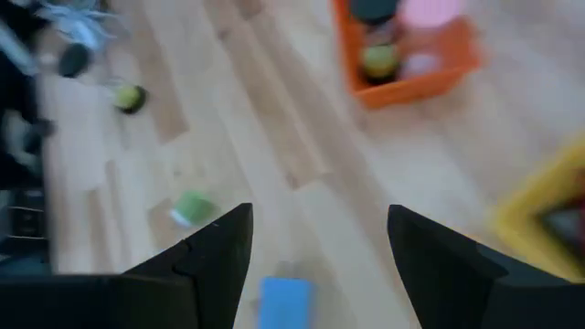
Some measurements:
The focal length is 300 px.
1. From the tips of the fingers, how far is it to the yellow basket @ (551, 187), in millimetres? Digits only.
220
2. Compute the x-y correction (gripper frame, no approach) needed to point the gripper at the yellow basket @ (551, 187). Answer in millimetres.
right 187, down 38
